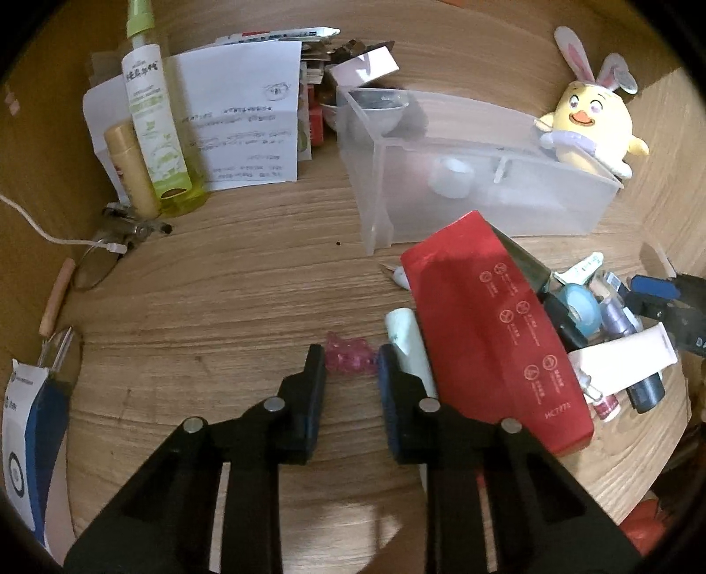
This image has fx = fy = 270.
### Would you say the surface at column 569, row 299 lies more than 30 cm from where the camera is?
no

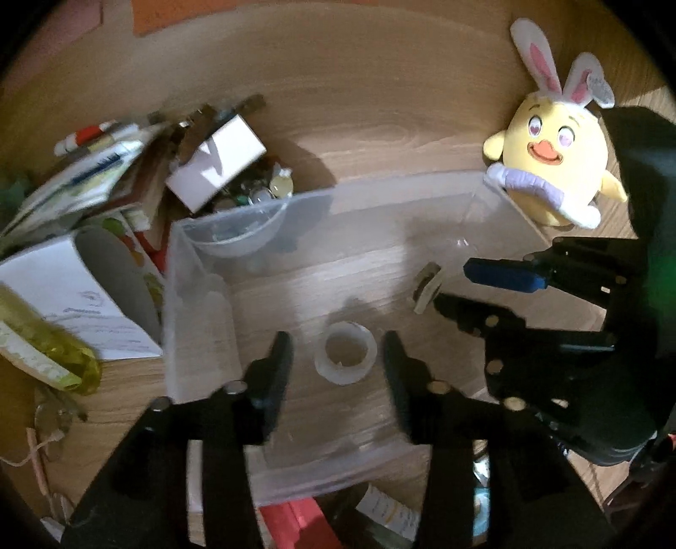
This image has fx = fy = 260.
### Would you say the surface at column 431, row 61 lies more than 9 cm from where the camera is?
yes

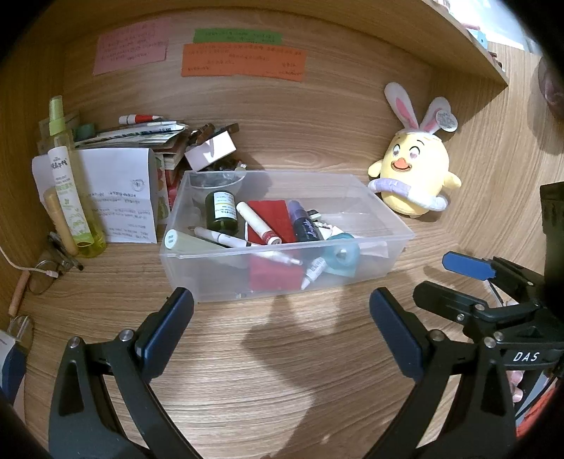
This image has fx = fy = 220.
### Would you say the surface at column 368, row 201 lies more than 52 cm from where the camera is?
no

